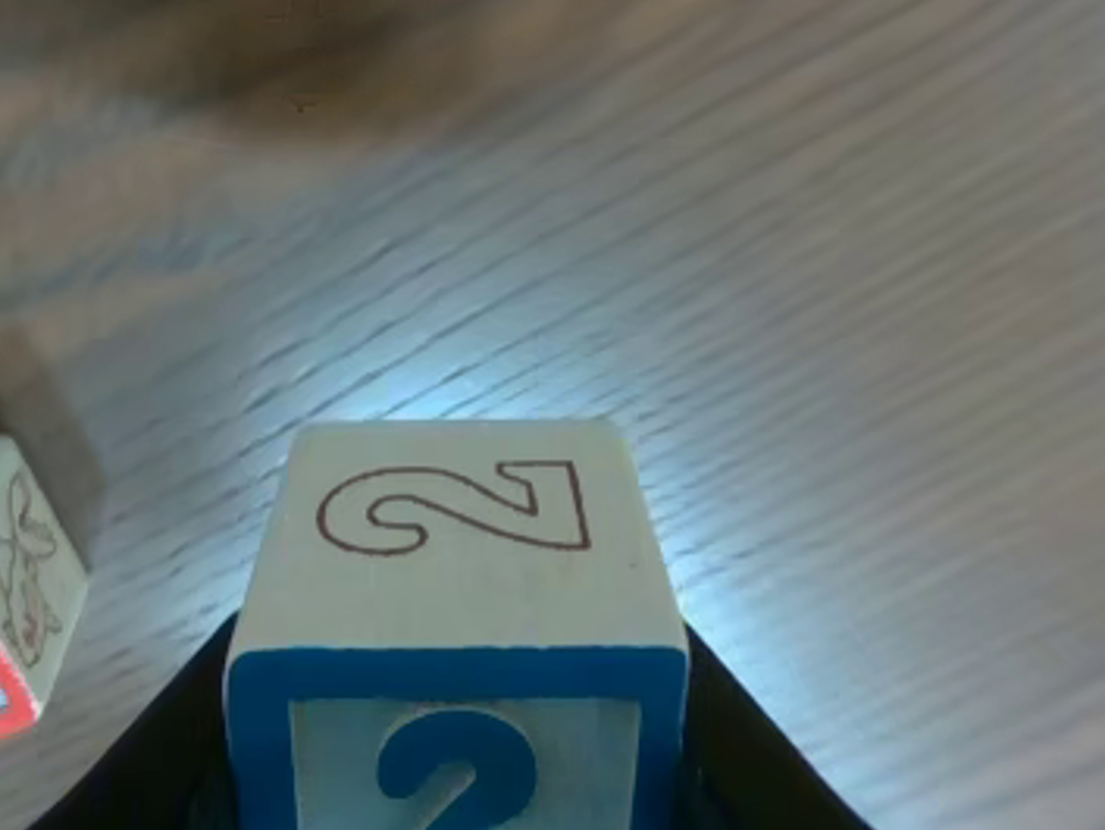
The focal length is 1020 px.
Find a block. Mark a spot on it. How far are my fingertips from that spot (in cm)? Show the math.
Where the fingertips would meet: pixel (435, 661), depth ≈ 9.5 cm
Block: pixel (455, 681), depth ≈ 6.6 cm
Ahead = object depth - fingertip depth = 6.6 - 9.5 = -2.9 cm
Right of the fingertips ≈ 0.2 cm
Down from the fingertips ≈ -0.9 cm
Straight-line distance = √(ahead² + right² + down²) = √((-2.9)² + 0.2² + (-0.9)²) = 3.0 cm
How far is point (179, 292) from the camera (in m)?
0.148
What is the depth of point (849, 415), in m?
0.168
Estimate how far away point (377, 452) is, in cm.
8.5
